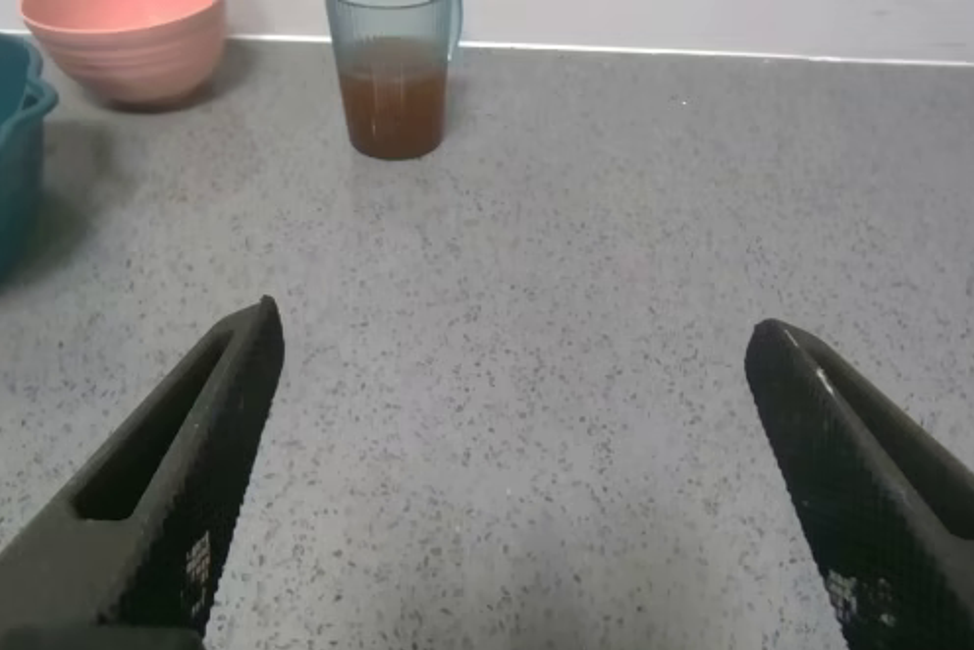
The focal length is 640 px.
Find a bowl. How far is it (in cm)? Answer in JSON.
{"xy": [138, 50], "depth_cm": 44.9}
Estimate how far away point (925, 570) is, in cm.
7.4
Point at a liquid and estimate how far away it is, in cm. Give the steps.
Position in the image: (391, 71)
Edge pixels: (393, 38), (393, 158)
Apparent size = 158 - 38 = 120 px
Actual size ≈ 8.2 cm
Depth = focal length · actual size / apparent size = 640 · 8.2 / 120 = 43.7 cm
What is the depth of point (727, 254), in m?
0.402
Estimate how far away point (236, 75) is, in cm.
55.4
